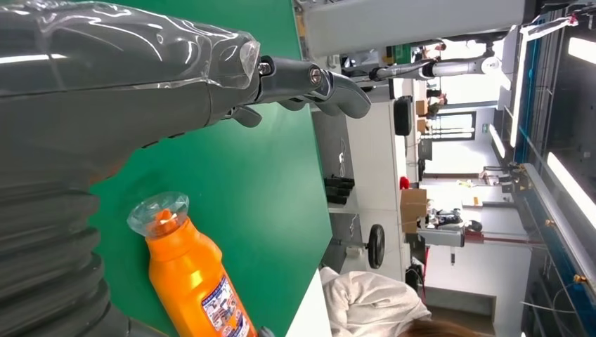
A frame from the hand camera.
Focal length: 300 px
<question>What's the distance from my viewpoint to the surface at [116, 285]?</question>
<answer>27.5cm.</answer>
